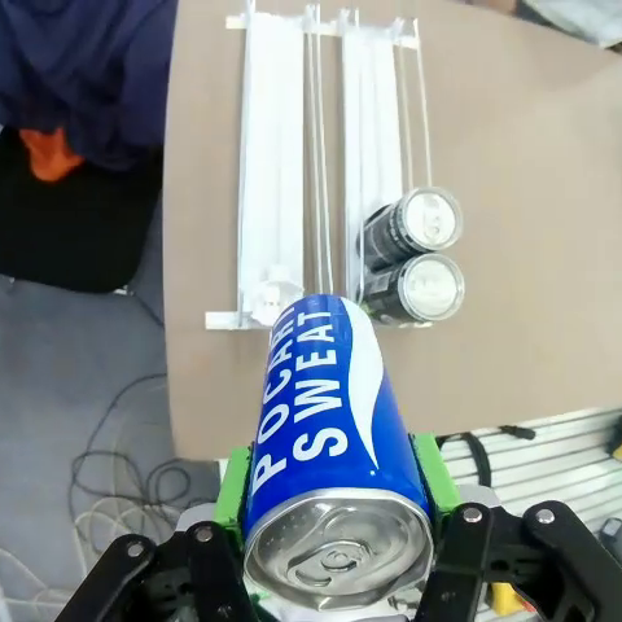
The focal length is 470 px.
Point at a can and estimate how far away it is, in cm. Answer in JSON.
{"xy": [423, 223], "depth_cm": 36.8}
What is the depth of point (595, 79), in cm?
59.8
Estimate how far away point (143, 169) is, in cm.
93.7
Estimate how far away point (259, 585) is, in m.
0.112
